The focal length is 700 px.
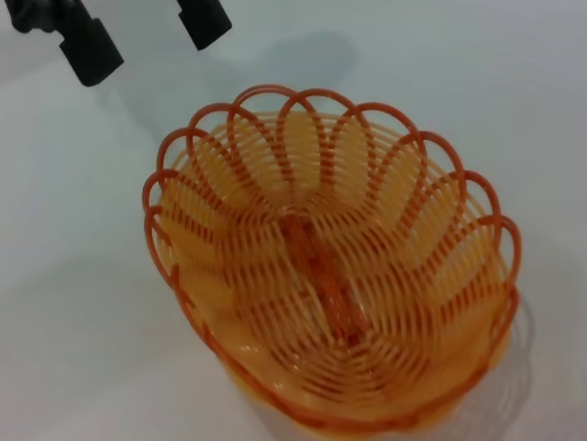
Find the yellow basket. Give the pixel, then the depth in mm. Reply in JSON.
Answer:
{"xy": [332, 281], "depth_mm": 300}

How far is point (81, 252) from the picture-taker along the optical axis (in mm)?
350

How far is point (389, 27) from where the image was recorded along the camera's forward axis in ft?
1.67

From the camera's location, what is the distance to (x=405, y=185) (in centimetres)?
31.7

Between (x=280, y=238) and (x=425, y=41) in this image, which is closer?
(x=280, y=238)

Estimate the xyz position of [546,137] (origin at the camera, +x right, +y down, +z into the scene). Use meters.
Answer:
(0.146, -0.048, 0.414)

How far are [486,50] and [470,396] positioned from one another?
274 mm

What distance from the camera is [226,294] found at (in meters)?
0.29

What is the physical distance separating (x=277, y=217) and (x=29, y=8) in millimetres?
136

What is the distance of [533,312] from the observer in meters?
0.32

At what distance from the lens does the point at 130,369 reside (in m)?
0.30

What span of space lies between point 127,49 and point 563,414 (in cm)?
36.3

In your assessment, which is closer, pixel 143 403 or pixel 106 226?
pixel 143 403

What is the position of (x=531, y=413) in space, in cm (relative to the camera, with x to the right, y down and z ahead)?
(9.5, 7.7, 28.4)

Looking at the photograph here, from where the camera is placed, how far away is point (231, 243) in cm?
31.6

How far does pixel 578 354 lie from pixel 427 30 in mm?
276

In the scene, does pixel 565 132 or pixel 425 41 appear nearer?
pixel 565 132

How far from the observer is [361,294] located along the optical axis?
0.30 m
